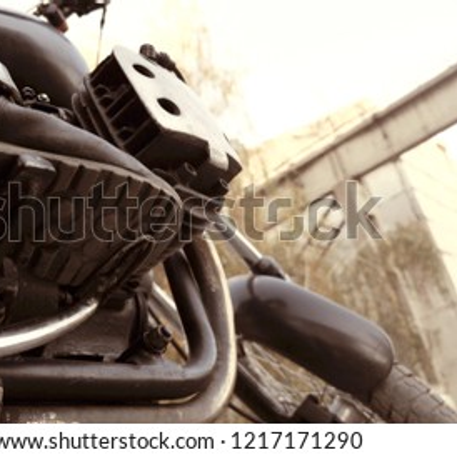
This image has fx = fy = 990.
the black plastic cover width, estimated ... 13 cm
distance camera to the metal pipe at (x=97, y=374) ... 125 cm
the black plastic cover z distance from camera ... 175 cm
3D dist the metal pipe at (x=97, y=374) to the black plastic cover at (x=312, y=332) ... 60 cm
